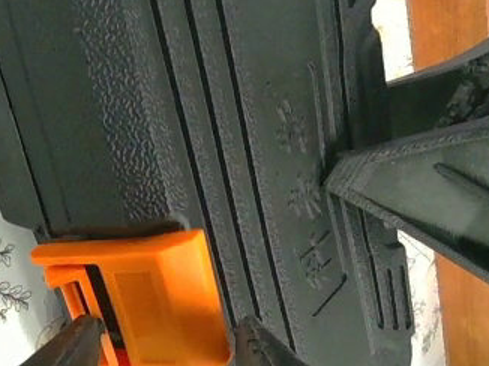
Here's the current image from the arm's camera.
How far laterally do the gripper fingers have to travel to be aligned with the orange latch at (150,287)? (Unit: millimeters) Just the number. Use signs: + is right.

-3

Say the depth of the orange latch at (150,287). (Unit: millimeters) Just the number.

138

